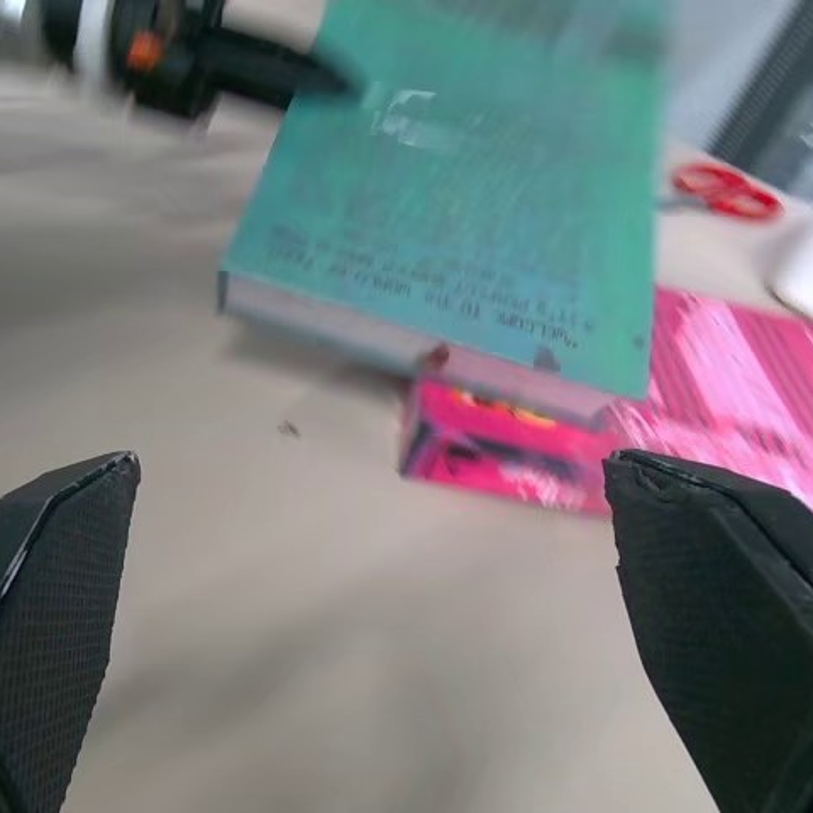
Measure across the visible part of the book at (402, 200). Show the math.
Real span ≈ 15.9 cm
Endpoints: (256, 193), (652, 212)
Span in the image = √((652 − 256)² + (212 − 193)²) = 396 px
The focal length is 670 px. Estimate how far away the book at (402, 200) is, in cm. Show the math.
Depth = focal length × real span / span in the image = 670 × 15.9 / 396 = 26.9 cm
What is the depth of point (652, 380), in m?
0.283
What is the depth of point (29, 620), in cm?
6.6
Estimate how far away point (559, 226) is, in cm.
26.0
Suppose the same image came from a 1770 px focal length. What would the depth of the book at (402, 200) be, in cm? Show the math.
Depth = focal length × real span / span in the image = 1770 × 15.9 / 396 = 71.1 cm
